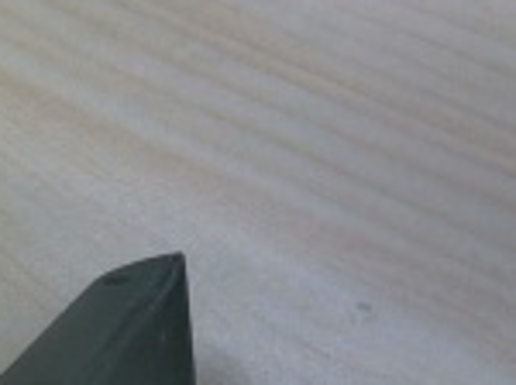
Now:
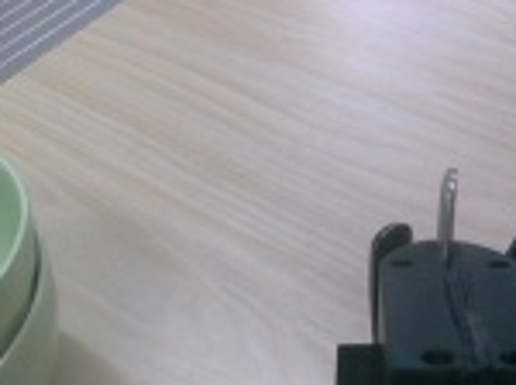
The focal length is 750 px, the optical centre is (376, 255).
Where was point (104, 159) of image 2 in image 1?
out of view
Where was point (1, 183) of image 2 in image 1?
out of view
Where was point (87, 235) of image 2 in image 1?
out of view
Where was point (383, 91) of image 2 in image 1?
out of view
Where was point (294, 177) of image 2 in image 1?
[405, 46]
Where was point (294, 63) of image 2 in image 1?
out of view
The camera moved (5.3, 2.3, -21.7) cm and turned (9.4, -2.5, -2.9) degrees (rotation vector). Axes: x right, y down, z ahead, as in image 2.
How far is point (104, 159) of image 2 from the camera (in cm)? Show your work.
Same point in image 1: out of view, so can't triangulate
Estimated depth ≈ 37.0 cm
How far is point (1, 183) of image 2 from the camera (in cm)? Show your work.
Same point in image 1: out of view, so can't triangulate
Estimated depth ≈ 25.0 cm
